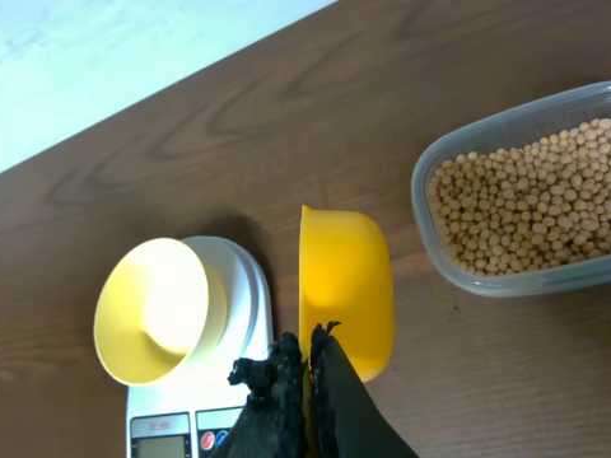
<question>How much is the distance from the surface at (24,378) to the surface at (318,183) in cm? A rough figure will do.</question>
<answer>42</answer>
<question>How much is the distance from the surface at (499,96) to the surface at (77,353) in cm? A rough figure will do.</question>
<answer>51</answer>
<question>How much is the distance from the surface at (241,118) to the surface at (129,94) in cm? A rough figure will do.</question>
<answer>20</answer>
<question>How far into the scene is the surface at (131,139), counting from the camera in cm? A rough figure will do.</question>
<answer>56</answer>
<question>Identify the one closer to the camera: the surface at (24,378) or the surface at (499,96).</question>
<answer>surface at (499,96)</answer>
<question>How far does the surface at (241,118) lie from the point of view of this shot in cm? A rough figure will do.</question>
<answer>49</answer>
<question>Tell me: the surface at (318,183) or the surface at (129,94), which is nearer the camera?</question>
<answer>surface at (318,183)</answer>
